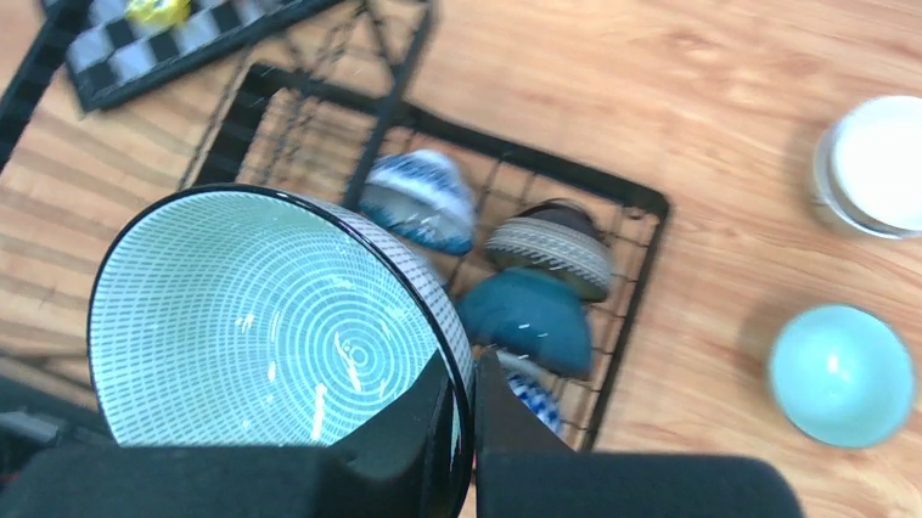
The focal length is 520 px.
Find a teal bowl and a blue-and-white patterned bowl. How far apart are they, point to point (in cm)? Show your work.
Teal bowl: pixel (843, 377), depth: about 44.7 cm
Blue-and-white patterned bowl: pixel (416, 195), depth: about 40.6 cm
Gap across the image: about 39.2 cm
Depth gap = 44.7 - 40.6 = 4.1 cm
Total distance = sqrt(gap across the image^2 + depth gap^2) = sqrt(39.2^2 + 4.1^2) = 39.4 cm
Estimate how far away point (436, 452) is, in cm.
7.5
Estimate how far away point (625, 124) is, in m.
0.53
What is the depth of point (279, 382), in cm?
16.7
